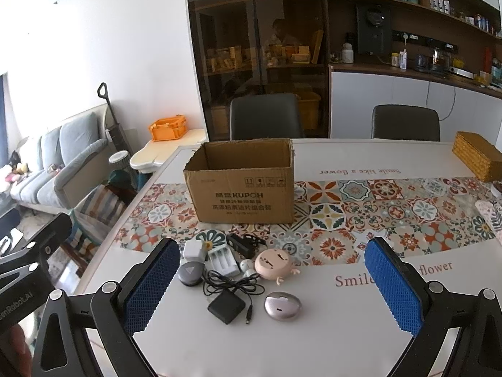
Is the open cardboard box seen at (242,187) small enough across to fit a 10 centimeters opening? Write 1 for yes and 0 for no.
0
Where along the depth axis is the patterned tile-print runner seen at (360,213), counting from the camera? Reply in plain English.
Depth: 52.5 centimeters.
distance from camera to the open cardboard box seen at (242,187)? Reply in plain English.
The open cardboard box seen at (242,187) sits about 45.5 centimeters away.
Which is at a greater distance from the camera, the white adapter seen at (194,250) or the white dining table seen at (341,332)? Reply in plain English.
The white adapter is the farther one.
